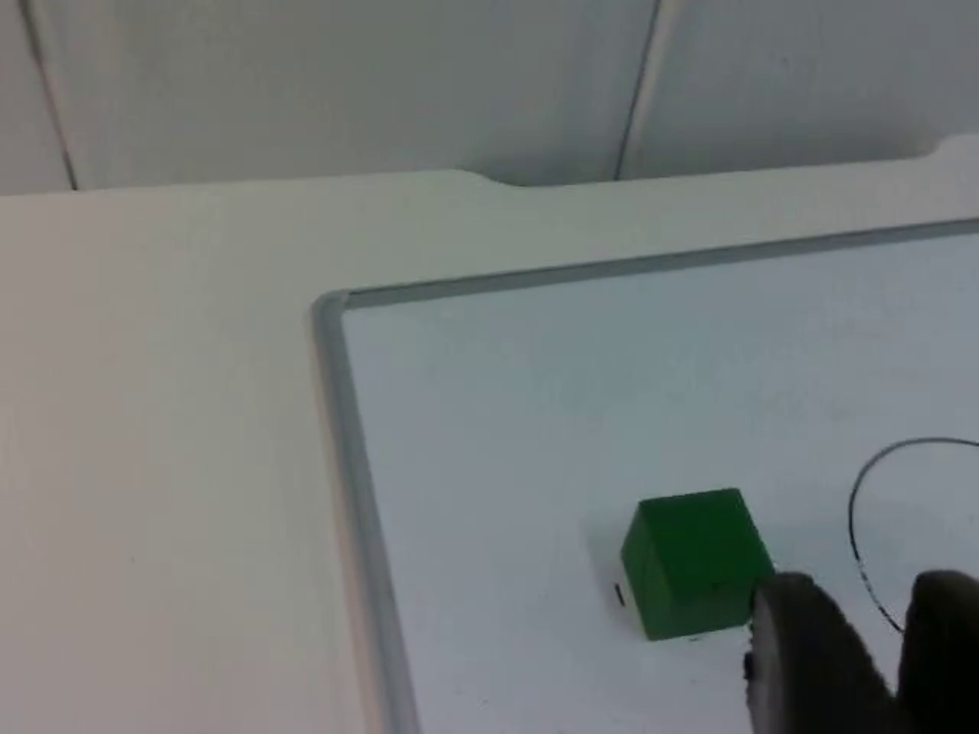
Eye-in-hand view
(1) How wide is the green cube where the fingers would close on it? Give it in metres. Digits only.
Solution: 0.068
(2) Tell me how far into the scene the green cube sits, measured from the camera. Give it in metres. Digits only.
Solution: 0.410
